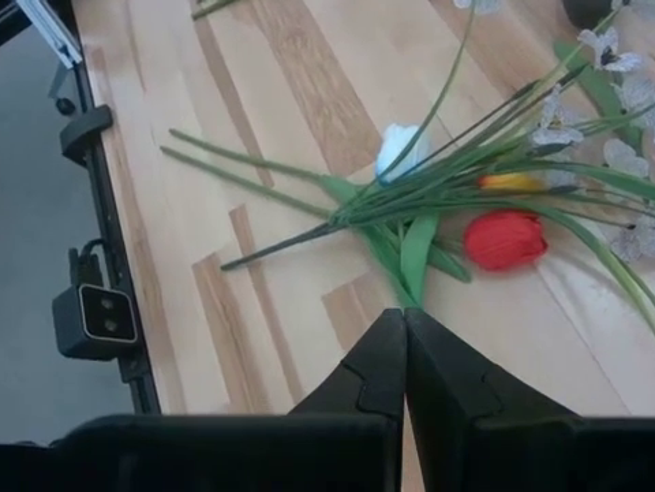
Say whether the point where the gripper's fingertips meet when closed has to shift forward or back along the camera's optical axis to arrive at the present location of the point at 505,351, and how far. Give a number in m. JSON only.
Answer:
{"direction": "forward", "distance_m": 0.149}

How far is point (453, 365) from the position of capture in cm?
7.3

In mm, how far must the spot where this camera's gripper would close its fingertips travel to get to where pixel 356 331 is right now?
190

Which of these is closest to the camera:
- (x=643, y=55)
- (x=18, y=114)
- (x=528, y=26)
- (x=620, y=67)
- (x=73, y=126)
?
(x=620, y=67)

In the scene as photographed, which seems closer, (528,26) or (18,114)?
(528,26)

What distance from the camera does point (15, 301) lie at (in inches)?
64.32

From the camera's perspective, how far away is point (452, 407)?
0.065 metres

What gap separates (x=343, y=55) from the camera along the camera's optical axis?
373 millimetres

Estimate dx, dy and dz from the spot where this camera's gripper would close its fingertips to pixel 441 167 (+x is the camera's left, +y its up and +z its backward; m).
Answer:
(-0.050, 0.066, -0.155)

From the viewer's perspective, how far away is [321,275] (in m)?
0.316

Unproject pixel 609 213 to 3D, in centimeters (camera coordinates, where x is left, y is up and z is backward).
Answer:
(-16.6, 1.9, -24.8)

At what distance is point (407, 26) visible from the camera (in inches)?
14.09

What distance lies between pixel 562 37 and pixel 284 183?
0.231 meters

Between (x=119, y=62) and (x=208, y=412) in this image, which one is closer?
(x=208, y=412)

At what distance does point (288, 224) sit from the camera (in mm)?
339

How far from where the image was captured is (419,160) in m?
0.275

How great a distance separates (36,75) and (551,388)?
244.1 centimetres

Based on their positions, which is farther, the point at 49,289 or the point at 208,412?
the point at 49,289

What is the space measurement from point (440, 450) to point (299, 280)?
0.251 meters

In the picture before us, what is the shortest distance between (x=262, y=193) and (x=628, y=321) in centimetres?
26.5

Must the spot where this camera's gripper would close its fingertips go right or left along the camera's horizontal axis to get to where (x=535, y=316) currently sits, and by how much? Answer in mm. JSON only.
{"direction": "right", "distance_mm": 106}

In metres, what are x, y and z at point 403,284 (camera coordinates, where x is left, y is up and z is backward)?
(-0.047, -0.024, -0.268)

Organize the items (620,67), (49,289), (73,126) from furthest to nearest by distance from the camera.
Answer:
(49,289)
(73,126)
(620,67)

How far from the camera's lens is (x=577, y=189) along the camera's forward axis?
0.239m

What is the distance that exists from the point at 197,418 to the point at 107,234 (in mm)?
409

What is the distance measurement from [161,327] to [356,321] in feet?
0.516

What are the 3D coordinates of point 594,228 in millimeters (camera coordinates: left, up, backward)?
(-160, 10, -254)
